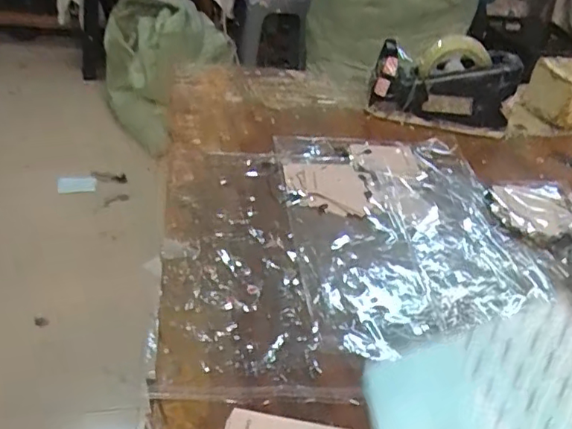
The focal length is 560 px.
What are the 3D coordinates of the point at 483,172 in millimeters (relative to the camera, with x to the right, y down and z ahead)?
(250, -53, 713)

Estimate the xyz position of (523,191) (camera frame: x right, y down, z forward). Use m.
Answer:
(0.276, -0.026, 0.657)

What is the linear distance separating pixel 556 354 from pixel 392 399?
0.221ft

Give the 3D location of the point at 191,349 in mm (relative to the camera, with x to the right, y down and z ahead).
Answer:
(-72, 102, 427)

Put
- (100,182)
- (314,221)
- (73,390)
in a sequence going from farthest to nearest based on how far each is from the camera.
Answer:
(100,182) > (73,390) > (314,221)

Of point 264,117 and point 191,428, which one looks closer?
point 191,428

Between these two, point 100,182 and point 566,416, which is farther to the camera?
point 100,182

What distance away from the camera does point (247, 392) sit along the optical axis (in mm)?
403

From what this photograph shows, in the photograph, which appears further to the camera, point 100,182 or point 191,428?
point 100,182

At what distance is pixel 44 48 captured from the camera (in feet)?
5.954

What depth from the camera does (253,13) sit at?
257.3 centimetres

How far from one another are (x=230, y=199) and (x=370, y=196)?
0.523 ft

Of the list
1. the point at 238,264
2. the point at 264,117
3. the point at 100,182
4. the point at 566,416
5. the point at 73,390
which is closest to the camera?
the point at 566,416

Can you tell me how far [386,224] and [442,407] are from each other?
1.264 feet

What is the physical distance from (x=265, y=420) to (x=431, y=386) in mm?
161

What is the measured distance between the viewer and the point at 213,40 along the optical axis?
1918 mm

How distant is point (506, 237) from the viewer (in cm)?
60.5

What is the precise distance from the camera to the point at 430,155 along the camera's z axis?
717mm

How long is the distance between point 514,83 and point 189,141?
17.48 inches

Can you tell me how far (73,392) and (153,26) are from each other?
131.5 cm

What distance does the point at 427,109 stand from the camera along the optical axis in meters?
0.794

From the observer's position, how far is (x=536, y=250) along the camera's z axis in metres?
0.597

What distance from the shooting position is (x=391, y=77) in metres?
0.798
